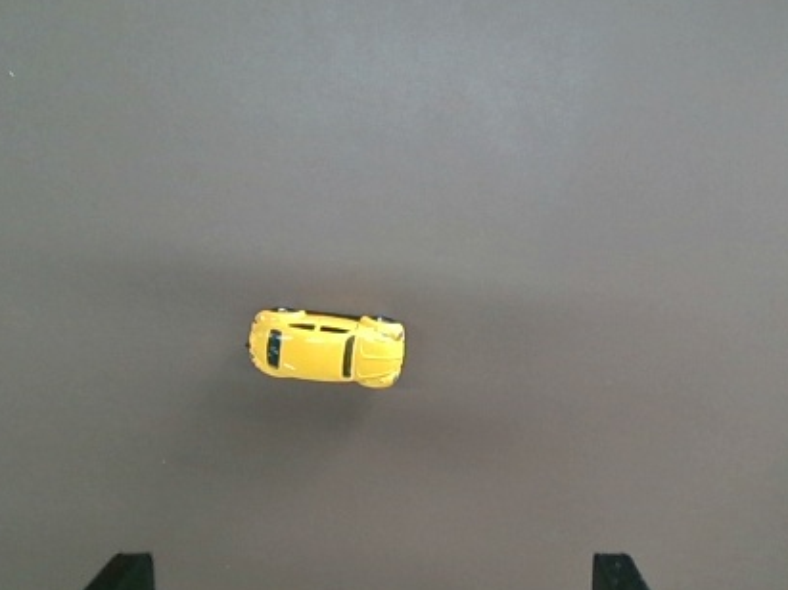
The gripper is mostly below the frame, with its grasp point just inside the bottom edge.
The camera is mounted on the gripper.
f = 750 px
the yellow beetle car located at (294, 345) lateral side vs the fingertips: Left
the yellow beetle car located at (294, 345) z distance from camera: 0.49 metres
